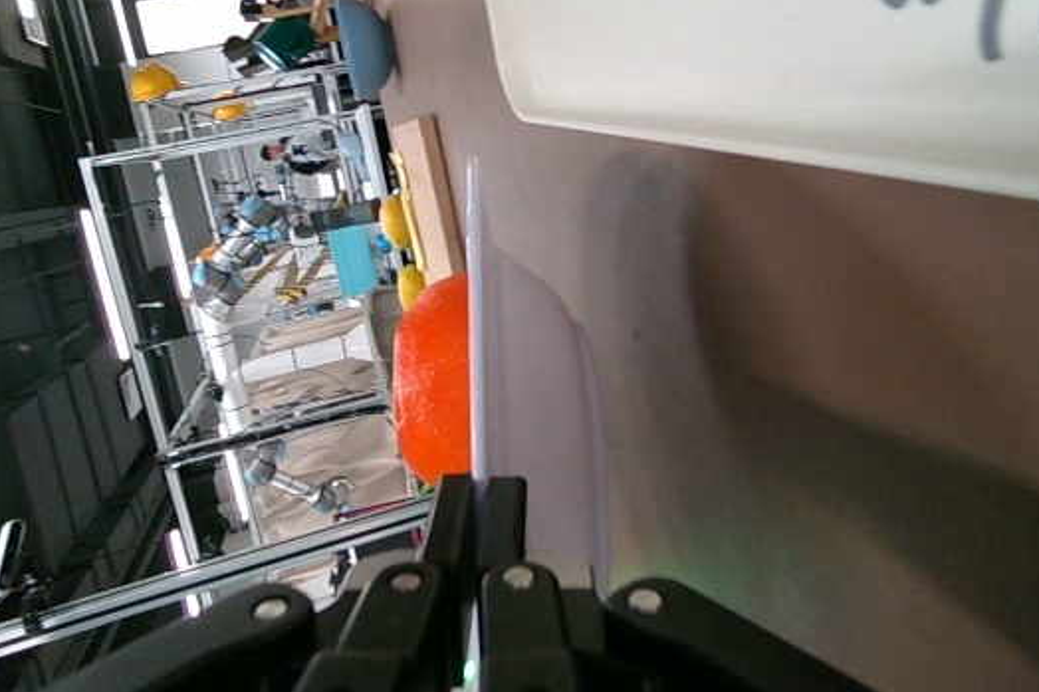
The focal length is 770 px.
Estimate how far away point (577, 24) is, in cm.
29.7
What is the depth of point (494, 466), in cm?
16.6
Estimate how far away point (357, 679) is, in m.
0.088
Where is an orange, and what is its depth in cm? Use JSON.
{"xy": [435, 377], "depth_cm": 22.7}
